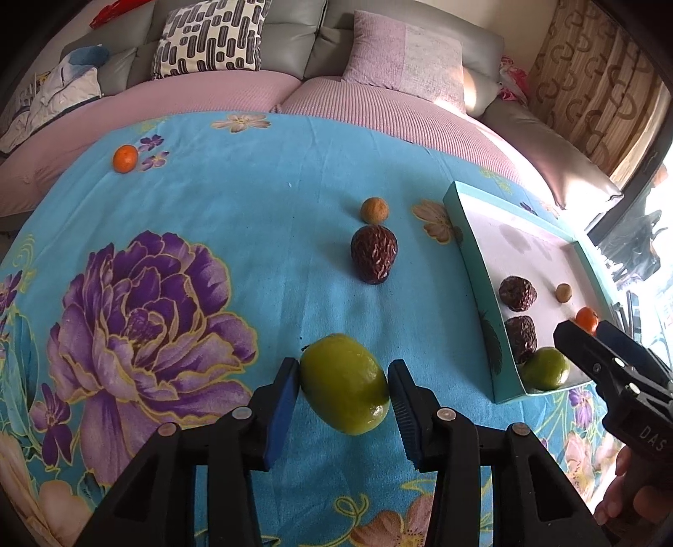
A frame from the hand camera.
Which is farther from the spot the photo was taken from, the small tan fruit seen at <373, 209> or the green fruit seen at <344, 383>?
A. the green fruit
B. the small tan fruit
B. the small tan fruit
Tell me how wide the green fruit seen at <344, 383> is.
A. 3.7 cm
B. 2.5 cm
C. 5.5 cm
A. 3.7 cm
Need depth of the flowered blue cloth from the camera.
A. 9.0 cm
B. 18.6 cm
B. 18.6 cm
Camera distance of the dark wrinkled date?
A. 38.2 cm
B. 17.6 cm
B. 17.6 cm
Distance from the green fruit seen at <344, 383> to the flowered blue cloth seen at <236, 236>?
A. 30.0 cm
B. 6.9 cm
C. 3.3 cm
D. 14.3 cm
D. 14.3 cm
